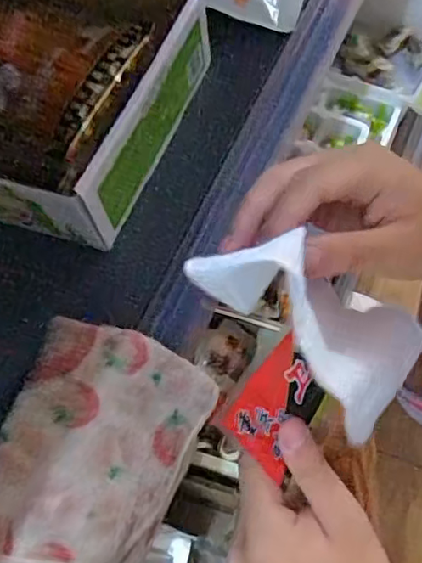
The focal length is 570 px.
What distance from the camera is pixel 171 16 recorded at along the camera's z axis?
41.2 cm

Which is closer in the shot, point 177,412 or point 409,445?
point 177,412

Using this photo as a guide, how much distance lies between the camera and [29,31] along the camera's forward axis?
16.11 inches

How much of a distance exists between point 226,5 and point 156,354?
0.962 feet

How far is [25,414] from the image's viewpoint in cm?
32.4

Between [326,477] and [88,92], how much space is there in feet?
0.89

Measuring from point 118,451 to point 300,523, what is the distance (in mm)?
112

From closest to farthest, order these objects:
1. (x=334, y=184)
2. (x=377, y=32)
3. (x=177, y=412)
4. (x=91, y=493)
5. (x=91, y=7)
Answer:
(x=334, y=184)
(x=91, y=493)
(x=177, y=412)
(x=91, y=7)
(x=377, y=32)

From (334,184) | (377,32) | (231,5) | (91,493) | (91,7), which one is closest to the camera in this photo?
(334,184)

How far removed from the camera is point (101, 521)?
1.014 feet

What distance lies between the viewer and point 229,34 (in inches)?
18.69

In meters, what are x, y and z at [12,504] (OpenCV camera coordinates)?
(-0.097, 0.114, 0.304)

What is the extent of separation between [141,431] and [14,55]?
0.25 meters

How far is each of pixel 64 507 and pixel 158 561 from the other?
0.981 ft

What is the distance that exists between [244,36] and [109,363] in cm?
29.1

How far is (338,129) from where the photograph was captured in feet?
2.35

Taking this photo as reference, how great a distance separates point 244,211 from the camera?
0.28 meters

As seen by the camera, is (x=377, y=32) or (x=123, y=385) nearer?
(x=123, y=385)

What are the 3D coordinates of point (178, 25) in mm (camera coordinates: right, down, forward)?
(-18, -171, 410)

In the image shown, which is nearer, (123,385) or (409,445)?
(123,385)

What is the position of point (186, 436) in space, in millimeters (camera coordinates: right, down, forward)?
(-14, 99, 363)

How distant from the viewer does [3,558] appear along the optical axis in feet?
0.95

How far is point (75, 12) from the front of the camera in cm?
42.4
